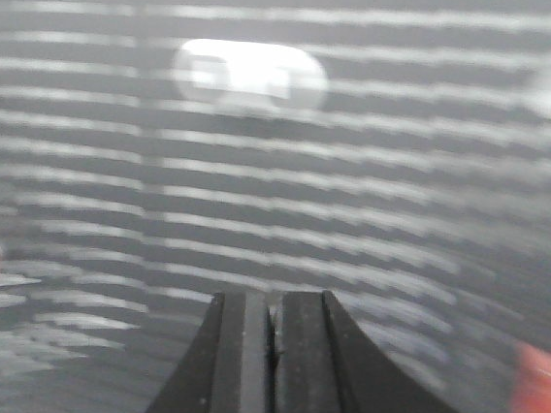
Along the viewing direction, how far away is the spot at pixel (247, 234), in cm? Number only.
28.3
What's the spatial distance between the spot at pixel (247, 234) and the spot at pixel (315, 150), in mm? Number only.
64
